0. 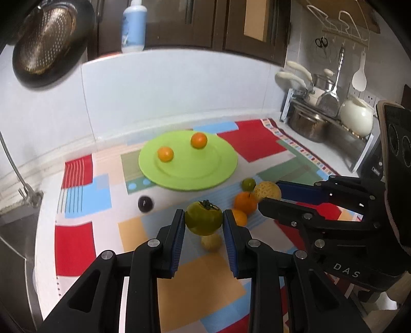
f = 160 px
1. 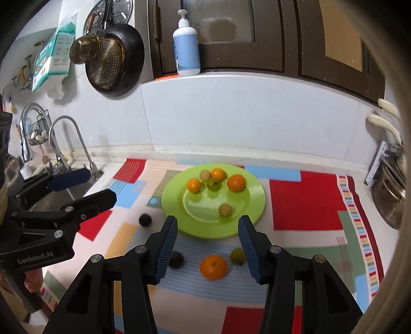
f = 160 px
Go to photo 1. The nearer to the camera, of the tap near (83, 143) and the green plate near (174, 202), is the green plate.
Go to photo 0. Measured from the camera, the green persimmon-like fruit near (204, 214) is 10.8cm away.
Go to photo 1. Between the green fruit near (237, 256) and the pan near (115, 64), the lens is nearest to the green fruit.
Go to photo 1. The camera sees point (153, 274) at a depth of 6.1cm.
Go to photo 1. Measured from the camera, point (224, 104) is 33.9cm away.
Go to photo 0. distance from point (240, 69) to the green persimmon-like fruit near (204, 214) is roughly 47.4cm
